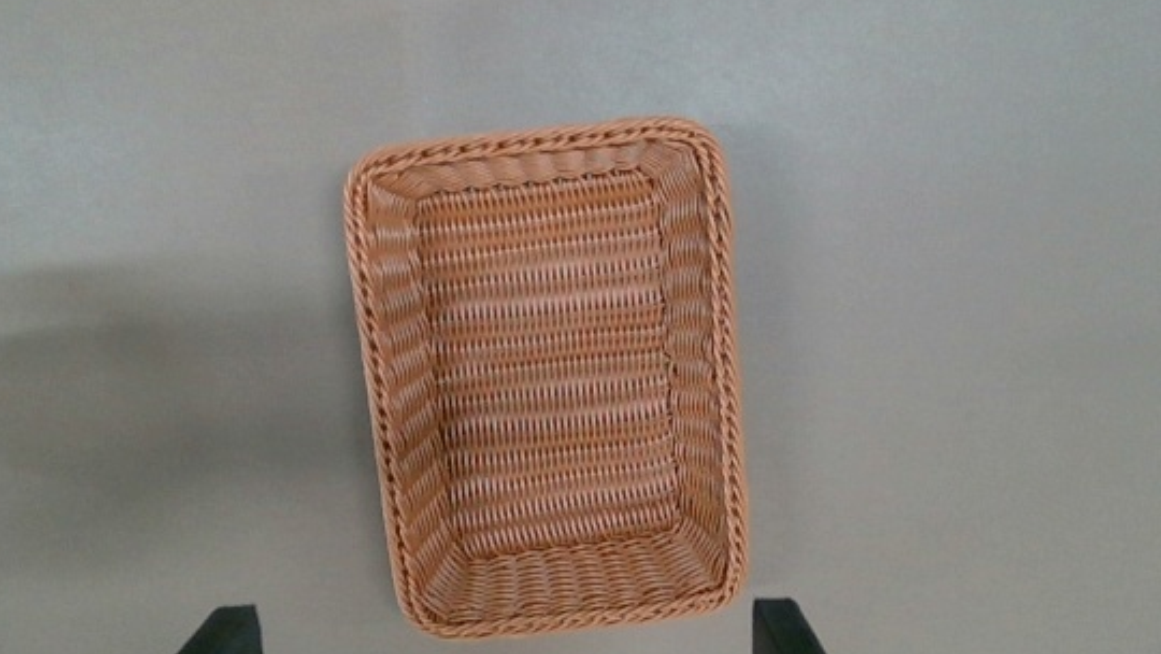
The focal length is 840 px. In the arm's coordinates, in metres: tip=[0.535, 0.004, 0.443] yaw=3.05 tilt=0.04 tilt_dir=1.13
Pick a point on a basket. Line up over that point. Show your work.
Basket: at (542, 272)
Spot straight below the gripper: (551, 299)
Offset right in the picture ≈ -0.006 m
Offset up in the picture ≈ 0.021 m
Picture right, in the arm's axes = (cos(yaw), sin(yaw)) = (cos(3.05), sin(3.05)) = (-0.996, 0.091)
Picture up, in the arm's axes = (-sin(yaw), cos(yaw)) = (-0.091, -0.996)
Move = offset right * picture right + offset up * picture up = -0.006 * (-0.996, 0.091) + 0.021 * (-0.091, -0.996) = (0.004, -0.021) m
Goal = tip + move = (0.535, 0.004) + (0.004, -0.021) = (0.539, -0.017) m
Distance to move = sqrt(0.004^2 + (-0.021)^2) = 0.021 m
Lined up to begin with (within 0.02 m)? 0.021 >= 0.02, so no
